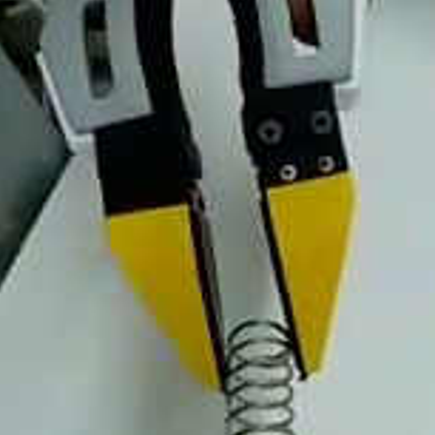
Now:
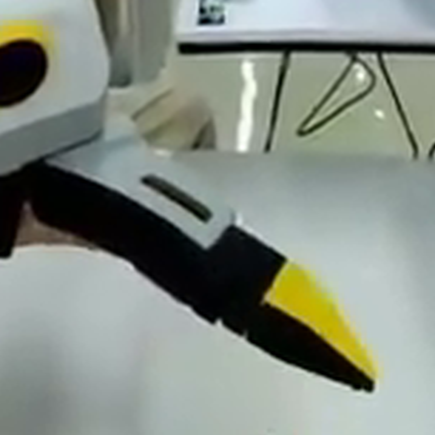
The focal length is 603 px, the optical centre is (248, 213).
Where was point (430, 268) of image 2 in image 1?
out of view
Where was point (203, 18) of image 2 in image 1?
out of view
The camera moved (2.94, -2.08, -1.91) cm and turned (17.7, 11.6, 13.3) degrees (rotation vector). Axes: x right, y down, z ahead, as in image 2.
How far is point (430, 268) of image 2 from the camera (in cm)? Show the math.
Same point in image 1: out of view, so can't triangulate
Estimated depth ≈ 40.1 cm
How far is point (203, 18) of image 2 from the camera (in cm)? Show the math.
Same point in image 1: out of view, so can't triangulate
Estimated depth ≈ 38.3 cm
